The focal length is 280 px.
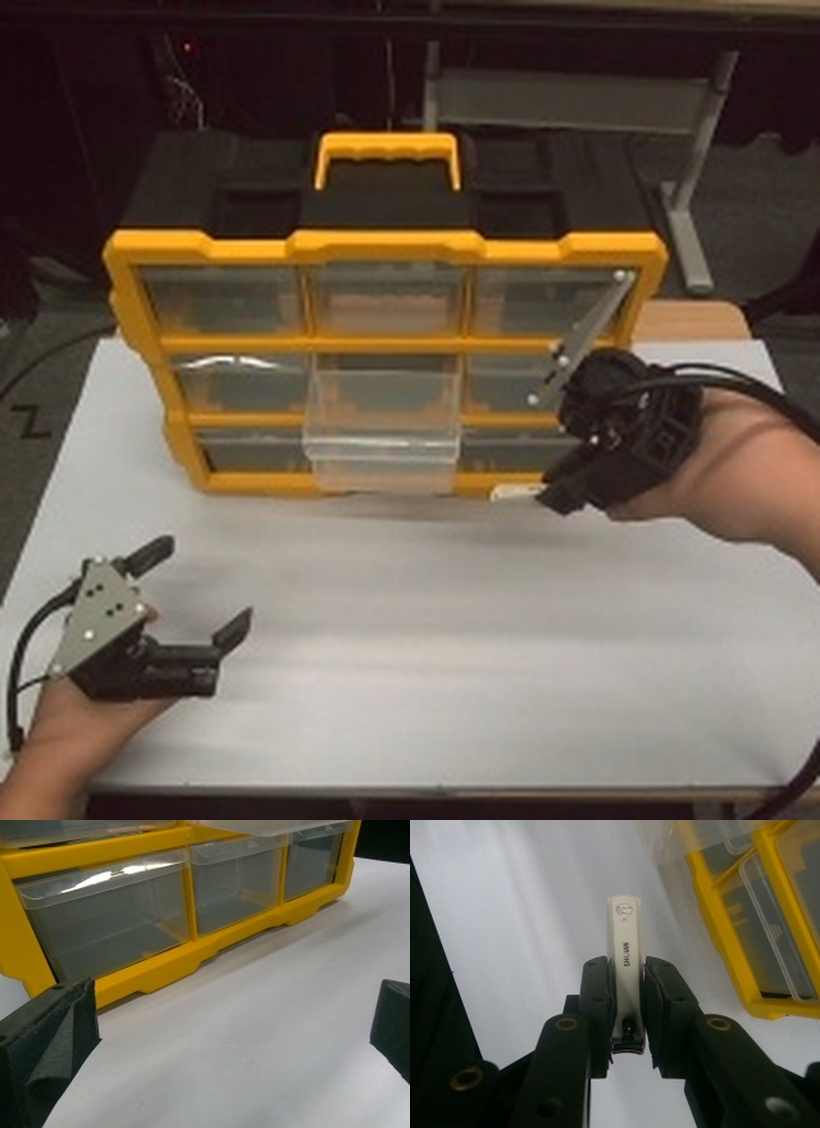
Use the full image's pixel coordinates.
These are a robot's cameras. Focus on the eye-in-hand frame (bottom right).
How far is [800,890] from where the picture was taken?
0.182m

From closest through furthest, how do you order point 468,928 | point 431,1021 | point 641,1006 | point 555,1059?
point 555,1059 → point 641,1006 → point 468,928 → point 431,1021

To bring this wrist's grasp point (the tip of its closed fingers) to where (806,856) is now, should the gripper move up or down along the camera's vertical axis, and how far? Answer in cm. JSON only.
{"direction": "up", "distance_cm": 7.7}

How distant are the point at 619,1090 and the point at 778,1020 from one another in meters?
0.185

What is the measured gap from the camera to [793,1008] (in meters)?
0.215

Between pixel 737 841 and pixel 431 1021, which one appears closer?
pixel 737 841

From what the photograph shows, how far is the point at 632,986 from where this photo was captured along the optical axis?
10.0 centimetres

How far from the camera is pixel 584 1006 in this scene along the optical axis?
0.255 feet

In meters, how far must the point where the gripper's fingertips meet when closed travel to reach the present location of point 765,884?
0.152

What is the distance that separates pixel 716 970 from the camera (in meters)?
0.304

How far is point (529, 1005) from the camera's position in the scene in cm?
29.3

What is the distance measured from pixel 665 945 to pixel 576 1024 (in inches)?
9.65

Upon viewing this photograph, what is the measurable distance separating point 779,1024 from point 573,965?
0.230 metres

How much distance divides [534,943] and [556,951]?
2.5cm

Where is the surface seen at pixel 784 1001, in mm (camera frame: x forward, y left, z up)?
(232, -138, -23)

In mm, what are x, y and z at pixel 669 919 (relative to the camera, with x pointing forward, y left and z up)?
(305, -59, 59)

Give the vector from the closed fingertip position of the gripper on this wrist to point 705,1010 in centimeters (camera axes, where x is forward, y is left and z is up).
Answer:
(18.9, -9.2, -3.3)

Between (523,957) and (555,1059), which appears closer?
(555,1059)

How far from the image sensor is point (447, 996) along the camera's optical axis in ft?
1.156

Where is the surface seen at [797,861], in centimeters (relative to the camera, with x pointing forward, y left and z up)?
(17.7, -11.4, 7.0)

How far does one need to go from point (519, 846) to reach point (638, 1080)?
0.931 feet

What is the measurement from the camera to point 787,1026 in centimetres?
30.4

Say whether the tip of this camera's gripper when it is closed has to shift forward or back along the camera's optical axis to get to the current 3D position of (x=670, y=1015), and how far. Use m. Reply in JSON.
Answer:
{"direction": "back", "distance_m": 0.035}

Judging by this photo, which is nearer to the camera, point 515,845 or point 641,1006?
point 641,1006

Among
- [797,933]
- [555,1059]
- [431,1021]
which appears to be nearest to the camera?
[555,1059]

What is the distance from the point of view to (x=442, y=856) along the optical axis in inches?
11.61

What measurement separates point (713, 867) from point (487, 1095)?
0.275 meters
